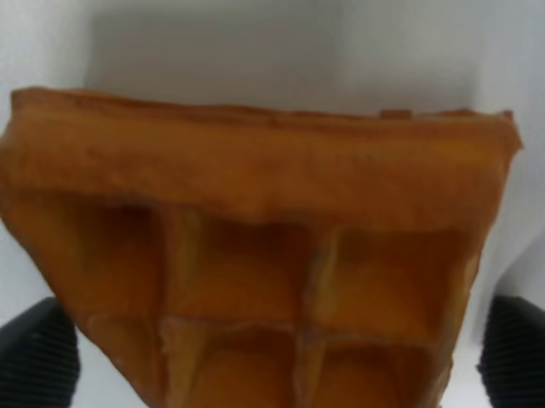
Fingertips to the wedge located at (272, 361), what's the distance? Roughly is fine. Around 2cm, I'd say.
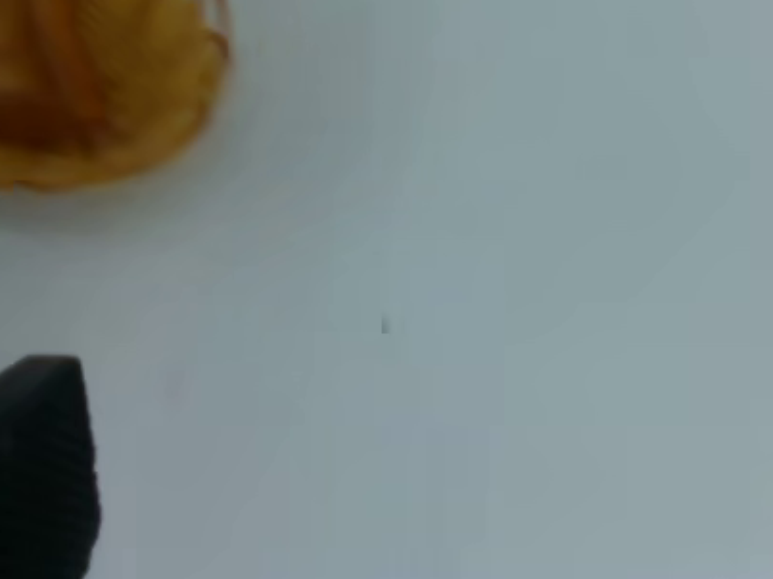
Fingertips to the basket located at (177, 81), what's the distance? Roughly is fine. Around 34cm, I'd say.
